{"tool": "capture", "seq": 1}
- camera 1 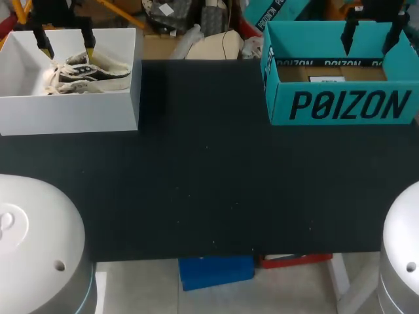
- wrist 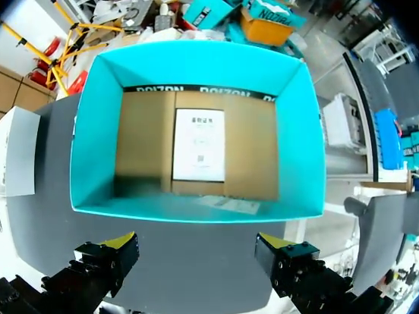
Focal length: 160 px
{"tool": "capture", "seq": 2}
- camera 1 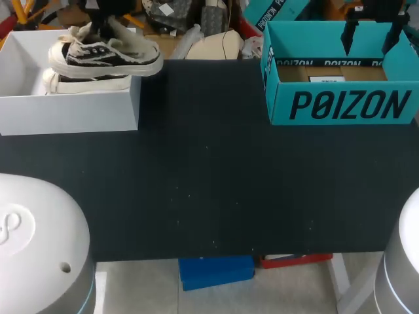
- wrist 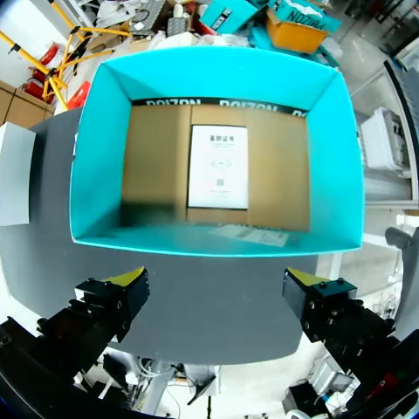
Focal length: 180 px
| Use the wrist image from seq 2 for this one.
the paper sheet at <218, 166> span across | 11.0cm. |
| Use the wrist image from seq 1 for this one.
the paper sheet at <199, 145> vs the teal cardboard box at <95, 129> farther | The paper sheet. |
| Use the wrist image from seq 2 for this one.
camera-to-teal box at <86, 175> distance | 21.9cm. |
